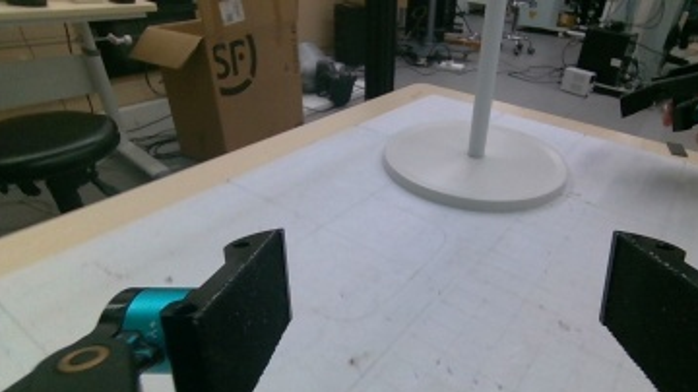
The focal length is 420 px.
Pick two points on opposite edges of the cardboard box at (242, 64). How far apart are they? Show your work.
Real size: about 56.9 cm
Edge pixels: (167, 93), (296, 45)
Apparent size = sqrt((296 - 167)^2 + (93 - 45)^2) = 138 px
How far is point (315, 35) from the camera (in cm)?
297.6
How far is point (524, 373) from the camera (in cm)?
25.6
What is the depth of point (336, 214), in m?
0.39
